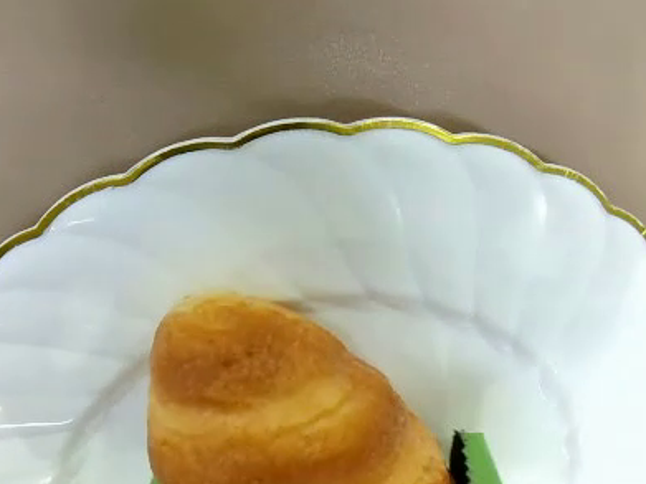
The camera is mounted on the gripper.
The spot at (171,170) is 1.5 cm above the work surface.
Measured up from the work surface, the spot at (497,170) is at 1.6 cm.
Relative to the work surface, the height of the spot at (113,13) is 0.0 cm.
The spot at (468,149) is 1.6 cm above the work surface.
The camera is 11.8 cm above the work surface.
